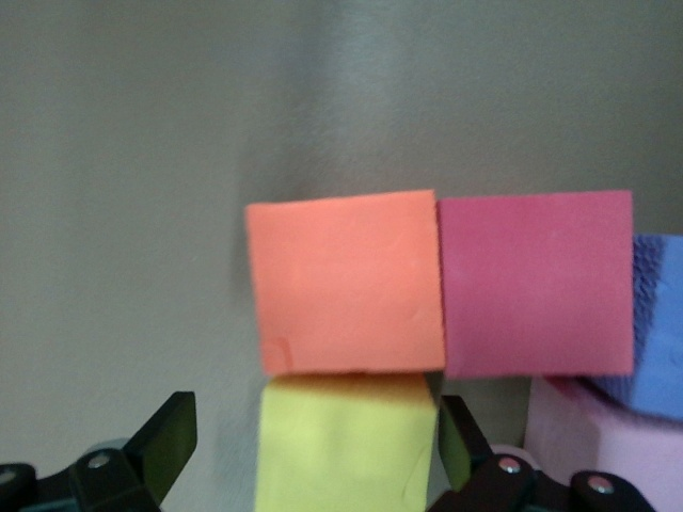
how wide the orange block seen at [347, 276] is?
About 6.1cm

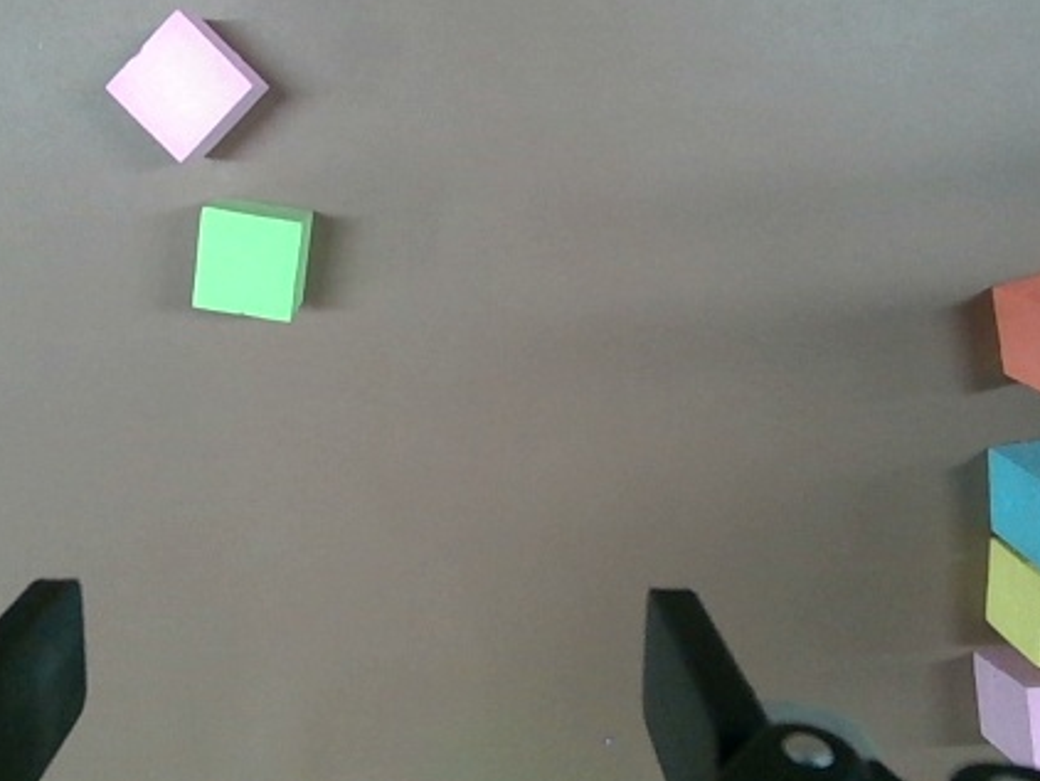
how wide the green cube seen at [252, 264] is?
About 6.3cm

